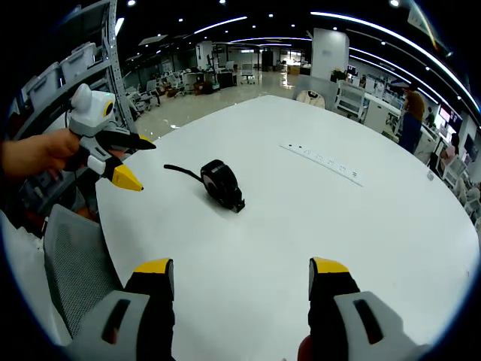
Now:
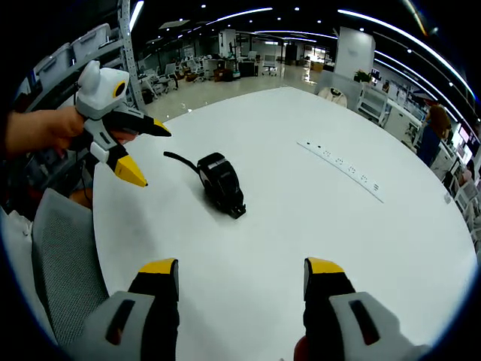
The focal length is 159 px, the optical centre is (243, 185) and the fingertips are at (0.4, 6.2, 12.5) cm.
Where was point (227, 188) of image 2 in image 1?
[228, 186]
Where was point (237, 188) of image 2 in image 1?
[236, 186]
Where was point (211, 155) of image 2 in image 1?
[212, 161]
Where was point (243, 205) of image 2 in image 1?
[243, 200]
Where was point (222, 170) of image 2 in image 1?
[223, 172]
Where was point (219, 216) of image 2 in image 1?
[223, 213]
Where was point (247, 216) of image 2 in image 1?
[247, 211]
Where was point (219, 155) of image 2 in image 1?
[219, 161]
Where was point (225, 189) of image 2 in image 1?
[227, 188]
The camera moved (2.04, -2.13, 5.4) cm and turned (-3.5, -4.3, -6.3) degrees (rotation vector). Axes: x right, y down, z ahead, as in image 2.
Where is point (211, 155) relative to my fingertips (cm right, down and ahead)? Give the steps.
In image 1: (212, 161)
Lens distortion: small
Without the rotation = (212, 161) rotated by (3.5, 4.3, 6.3) degrees = (227, 149)
Shift in x = 227 - 211 = 16 px
Pixels from centre = 227 - 243 = -16 px
Depth = (focal length * move right - pixels from centre * move ahead) / shift = (159 * 2.04 - (-16) * 5.4) / 16 = (324.36 - (-86.4)) / 16 = 410.76 / 16 = 25.7 cm
Right of the camera: about -5.2 cm
Down from the camera: about -5.0 cm
From the fingertips = (right, down, depth) - fingertips = (-5.2, -5.0, 25.7) - (0.4, 6.2, 12.5) = (-5.6, -11.2, 13.2) cm
Would closing now pinch that exact spot? no
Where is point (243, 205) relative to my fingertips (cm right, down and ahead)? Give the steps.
In image 1: (243, 200)
Lens distortion: too large to triangulate
Estimated depth: about 26.8 cm
Right of the camera = (x - centre x) * depth / focal length = (243 - 243) * 26.8 / 159 = 0.0 cm
Down from the camera = (y - centre y) * depth / focal length = (205 - 185) * 26.8 / 159 = 3.4 cm
From the fingertips = (right, down, depth) - fingertips = (0.0, 3.4, 26.8) - (0.4, 6.2, 12.5) = (-0.4, -2.8, 14.3) cm
Would closing now pinch that exact spot? no
